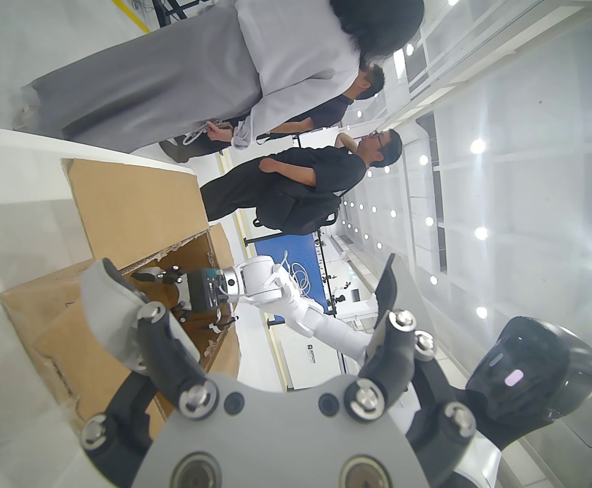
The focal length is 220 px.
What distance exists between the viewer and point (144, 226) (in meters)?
0.281

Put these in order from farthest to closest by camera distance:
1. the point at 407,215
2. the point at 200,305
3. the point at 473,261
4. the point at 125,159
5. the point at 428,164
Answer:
the point at 407,215 → the point at 428,164 → the point at 473,261 → the point at 125,159 → the point at 200,305

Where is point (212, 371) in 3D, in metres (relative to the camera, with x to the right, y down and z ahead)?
(-0.127, 0.226, 0.397)

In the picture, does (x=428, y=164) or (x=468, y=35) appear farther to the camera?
(x=428, y=164)

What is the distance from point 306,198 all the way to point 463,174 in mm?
3586

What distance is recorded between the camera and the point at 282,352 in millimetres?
3727

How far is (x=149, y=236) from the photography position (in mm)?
288

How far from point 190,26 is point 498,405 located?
4.060 ft

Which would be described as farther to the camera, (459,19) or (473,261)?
(473,261)

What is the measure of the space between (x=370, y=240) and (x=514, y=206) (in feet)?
12.531

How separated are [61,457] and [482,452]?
0.663 m

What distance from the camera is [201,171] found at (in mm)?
2417

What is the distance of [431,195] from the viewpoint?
4187 millimetres

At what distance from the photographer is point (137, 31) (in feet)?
5.296

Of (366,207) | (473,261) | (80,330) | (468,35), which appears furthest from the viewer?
(366,207)

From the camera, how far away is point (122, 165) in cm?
24.9

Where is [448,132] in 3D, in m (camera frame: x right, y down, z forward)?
(2.695, -1.878, 3.439)

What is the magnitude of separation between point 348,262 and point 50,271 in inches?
251.50

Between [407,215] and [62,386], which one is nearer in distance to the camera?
[62,386]

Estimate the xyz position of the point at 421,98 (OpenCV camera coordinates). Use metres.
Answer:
(2.206, -2.376, 3.365)

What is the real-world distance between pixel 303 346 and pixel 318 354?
0.297 meters

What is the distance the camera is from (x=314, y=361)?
12.174ft

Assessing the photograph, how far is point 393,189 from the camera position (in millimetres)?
5313
